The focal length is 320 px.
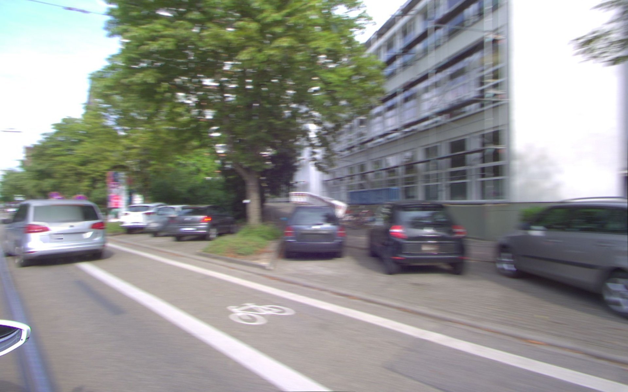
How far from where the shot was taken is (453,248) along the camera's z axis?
6356 millimetres

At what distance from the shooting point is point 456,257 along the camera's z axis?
21.0 feet

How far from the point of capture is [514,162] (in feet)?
39.6

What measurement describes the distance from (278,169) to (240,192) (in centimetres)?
404

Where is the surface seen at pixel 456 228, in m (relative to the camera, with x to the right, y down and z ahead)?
(2.95, 0.52, 6.65)

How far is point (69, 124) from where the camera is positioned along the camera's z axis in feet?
112

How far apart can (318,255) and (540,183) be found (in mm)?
9479

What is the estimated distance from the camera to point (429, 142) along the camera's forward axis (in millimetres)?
16472

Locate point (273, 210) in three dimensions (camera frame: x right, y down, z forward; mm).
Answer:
(-3139, 651, 24657)

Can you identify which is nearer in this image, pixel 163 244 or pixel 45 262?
pixel 45 262

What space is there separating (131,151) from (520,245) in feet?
69.6

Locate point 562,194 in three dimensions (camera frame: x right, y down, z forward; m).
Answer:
(9.90, -0.30, 12.83)

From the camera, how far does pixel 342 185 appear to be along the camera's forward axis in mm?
26997

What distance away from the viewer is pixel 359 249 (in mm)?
10902

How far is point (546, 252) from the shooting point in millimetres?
5376

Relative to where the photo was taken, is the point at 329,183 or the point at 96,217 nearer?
the point at 96,217

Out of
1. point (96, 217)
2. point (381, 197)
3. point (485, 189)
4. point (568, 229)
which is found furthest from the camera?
point (381, 197)

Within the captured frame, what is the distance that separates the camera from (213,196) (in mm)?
23377

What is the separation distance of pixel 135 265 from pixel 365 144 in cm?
1715

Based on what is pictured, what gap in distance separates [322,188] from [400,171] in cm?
1086

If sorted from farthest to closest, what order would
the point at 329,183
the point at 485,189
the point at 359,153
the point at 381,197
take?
the point at 329,183 > the point at 359,153 > the point at 381,197 > the point at 485,189

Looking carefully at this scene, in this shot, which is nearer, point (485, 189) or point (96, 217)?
point (96, 217)

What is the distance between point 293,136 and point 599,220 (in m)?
13.7
